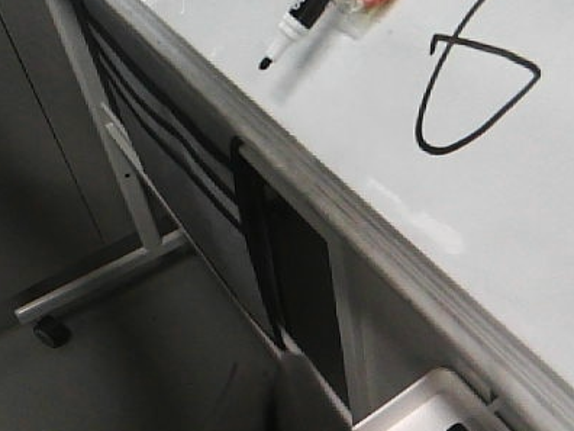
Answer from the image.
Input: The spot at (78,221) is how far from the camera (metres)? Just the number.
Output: 1.26
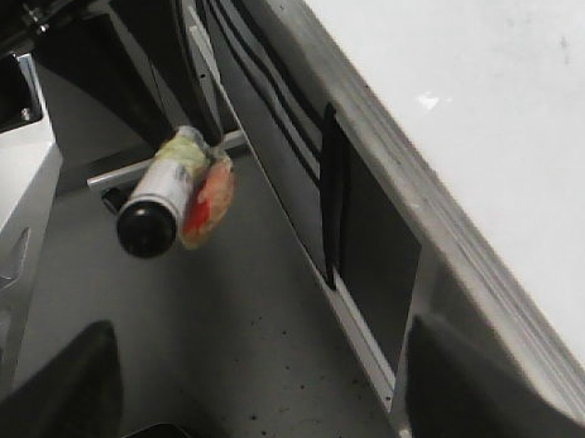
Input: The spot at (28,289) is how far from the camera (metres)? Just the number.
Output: 0.48
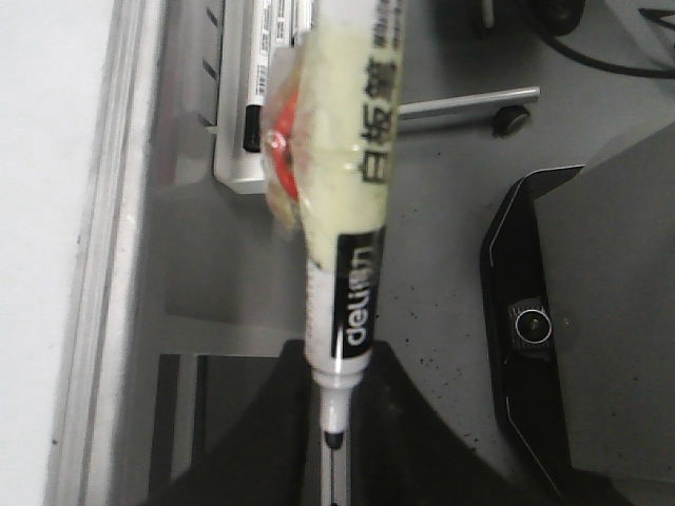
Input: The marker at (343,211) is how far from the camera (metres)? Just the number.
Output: 0.10
